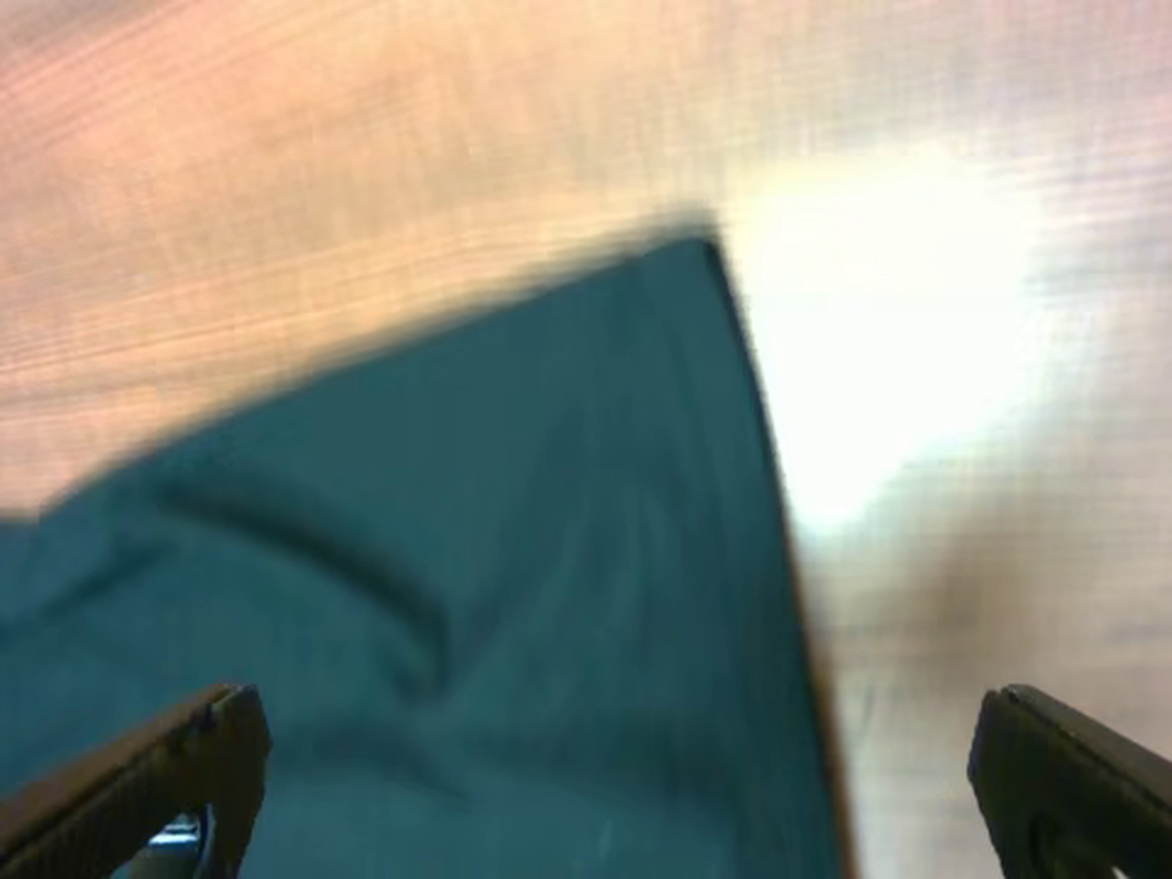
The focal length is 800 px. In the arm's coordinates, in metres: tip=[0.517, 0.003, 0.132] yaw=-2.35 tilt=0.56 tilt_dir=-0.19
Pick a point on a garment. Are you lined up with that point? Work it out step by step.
Garment: at (455, 548)
Going straight down, the gripper lands at: (777, 574)
Error right in the picture ≈ -0.105 m
Error up in the picture ≈ 0.003 m
Picture right, in the arm's axes = (cos(yaw), sin(yaw)) = (cos(-2.35), sin(-2.35)) = (-0.703, -0.711)
Picture up, in the arm's axes = (-sin(yaw), cos(yaw)) = (0.711, -0.703)
Move = error right × picture right + error up × picture up = -0.105 × (-0.703, -0.711) + 0.003 × (0.711, -0.703) = (0.076, 0.073) m
New position = tip + move = (0.517, 0.003) + (0.076, 0.073) = (0.593, 0.076) m
Distance to move = √(0.076² + 0.073²) = 0.105 m
Lined up (within 0.02 m)? 0.105 ≥ 0.02, so no
